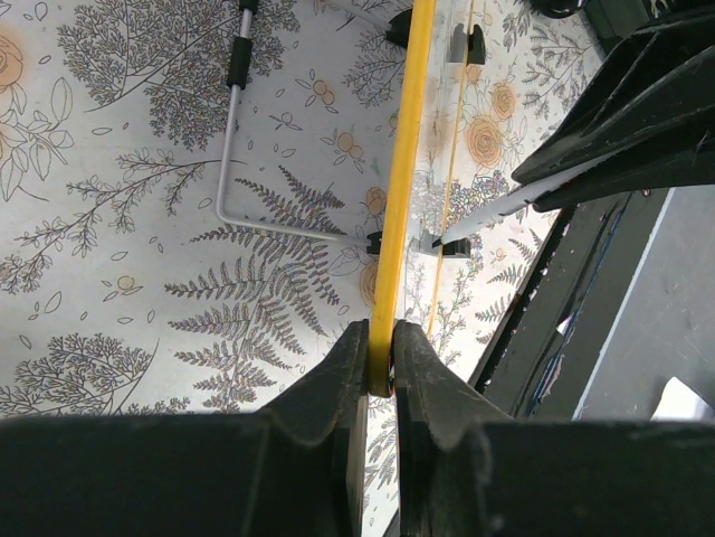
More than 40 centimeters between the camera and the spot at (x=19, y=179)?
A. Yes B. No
B
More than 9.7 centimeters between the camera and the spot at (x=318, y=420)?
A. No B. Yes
A
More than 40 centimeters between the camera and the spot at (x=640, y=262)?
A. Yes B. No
A
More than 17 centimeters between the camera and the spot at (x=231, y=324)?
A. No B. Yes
B
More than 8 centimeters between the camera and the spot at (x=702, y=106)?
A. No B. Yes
B
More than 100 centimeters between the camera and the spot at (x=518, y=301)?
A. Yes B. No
B
